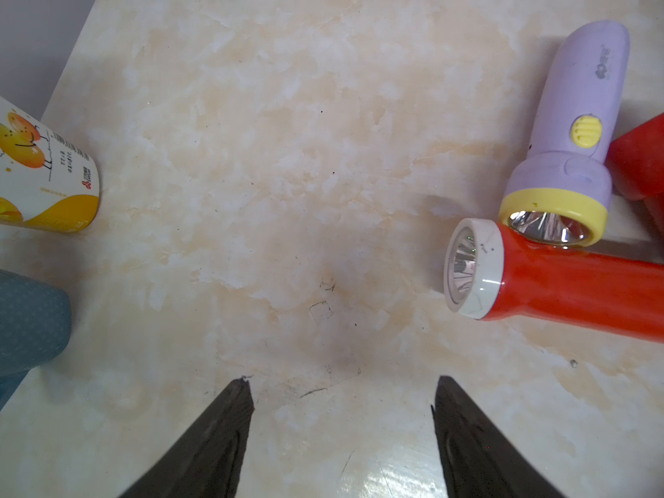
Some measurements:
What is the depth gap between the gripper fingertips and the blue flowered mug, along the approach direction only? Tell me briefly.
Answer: Estimated 5 cm.
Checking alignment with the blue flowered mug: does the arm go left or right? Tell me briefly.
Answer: Confirmed: left.
